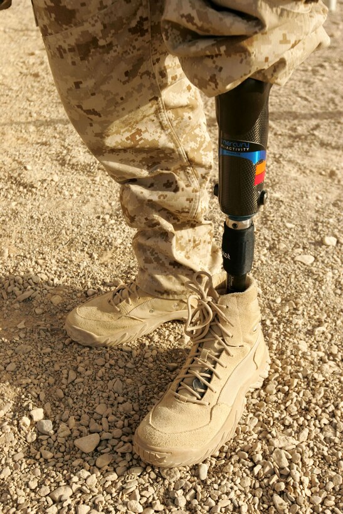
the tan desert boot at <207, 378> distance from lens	1092 mm
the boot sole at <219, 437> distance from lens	1067 mm
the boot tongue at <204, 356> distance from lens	1099 mm
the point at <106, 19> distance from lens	971 mm
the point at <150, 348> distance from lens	1227 mm
